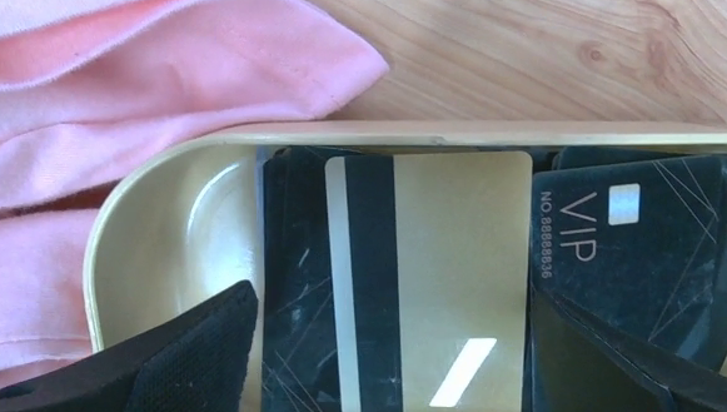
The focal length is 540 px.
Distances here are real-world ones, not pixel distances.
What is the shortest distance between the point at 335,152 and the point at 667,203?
3.60 inches

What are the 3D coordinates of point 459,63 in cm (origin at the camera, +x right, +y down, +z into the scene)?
(2.8, -4.1, 15.5)

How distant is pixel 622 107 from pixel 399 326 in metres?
0.093

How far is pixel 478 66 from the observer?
15.6cm

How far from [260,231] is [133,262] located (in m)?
0.033

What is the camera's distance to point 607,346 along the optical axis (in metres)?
0.099

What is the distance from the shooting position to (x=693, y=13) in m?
0.152

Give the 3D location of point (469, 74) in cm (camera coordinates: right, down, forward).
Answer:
(3.1, -3.8, 15.6)

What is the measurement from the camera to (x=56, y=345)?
128 mm

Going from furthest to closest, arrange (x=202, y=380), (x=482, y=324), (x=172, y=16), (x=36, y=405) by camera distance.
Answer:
(x=482, y=324)
(x=172, y=16)
(x=202, y=380)
(x=36, y=405)

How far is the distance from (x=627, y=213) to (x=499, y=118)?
4.5 centimetres

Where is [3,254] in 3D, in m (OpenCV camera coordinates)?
(-0.086, 0.012, 0.132)

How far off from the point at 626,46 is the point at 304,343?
0.127m

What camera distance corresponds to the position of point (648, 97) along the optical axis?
15.7 centimetres

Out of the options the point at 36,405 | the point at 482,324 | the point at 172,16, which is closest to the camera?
the point at 36,405

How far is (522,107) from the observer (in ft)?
0.519

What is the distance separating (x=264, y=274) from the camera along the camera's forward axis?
0.153m

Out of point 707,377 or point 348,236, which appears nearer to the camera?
point 707,377

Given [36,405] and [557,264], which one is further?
[557,264]

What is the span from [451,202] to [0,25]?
10.6 centimetres

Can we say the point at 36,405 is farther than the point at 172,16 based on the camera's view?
No

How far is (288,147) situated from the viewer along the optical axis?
0.144 m

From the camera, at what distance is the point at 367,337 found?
15.3cm
